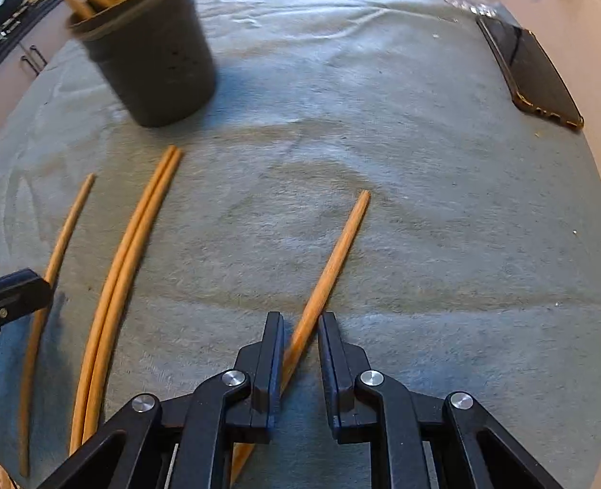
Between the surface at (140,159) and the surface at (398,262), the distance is 0.17 m.
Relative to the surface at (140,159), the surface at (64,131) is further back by 0.03 m.
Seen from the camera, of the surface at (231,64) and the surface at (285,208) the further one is the surface at (231,64).
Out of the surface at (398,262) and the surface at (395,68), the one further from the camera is the surface at (395,68).
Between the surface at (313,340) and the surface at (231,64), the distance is 0.21 m.
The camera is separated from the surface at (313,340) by 0.13 m.
